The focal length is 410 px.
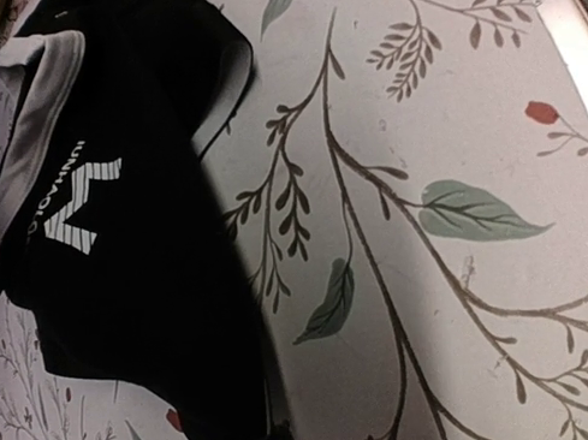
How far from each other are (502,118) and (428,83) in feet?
0.074

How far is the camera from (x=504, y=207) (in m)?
0.092

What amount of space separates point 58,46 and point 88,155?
0.167 ft

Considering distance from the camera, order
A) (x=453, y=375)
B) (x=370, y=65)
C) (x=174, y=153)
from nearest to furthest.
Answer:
(x=453, y=375) < (x=370, y=65) < (x=174, y=153)

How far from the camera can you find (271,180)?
128 mm

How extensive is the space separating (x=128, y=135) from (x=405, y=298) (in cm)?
10.8

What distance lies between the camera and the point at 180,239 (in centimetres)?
12.5

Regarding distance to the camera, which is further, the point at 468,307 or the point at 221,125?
the point at 221,125

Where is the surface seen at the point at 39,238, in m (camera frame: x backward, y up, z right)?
(-0.130, -0.006, -0.093)

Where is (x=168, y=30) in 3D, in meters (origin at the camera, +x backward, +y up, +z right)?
(-0.142, 0.074, -0.047)

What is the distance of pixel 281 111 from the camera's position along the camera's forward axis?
128mm

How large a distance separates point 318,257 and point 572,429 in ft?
0.277

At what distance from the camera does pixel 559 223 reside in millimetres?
85

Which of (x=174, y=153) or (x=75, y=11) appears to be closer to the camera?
(x=174, y=153)

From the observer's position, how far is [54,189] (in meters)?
0.136

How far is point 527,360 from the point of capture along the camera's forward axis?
8.5 centimetres

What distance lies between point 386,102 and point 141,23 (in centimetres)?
11.1

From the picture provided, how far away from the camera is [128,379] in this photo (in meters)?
0.129

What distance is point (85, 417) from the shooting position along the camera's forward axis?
0.168 metres

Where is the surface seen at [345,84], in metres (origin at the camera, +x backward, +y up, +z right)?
(-0.118, 0.040, 0.016)

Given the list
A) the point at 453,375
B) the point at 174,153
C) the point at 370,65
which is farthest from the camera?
the point at 174,153

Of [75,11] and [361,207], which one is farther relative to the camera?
[75,11]

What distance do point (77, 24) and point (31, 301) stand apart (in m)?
0.125
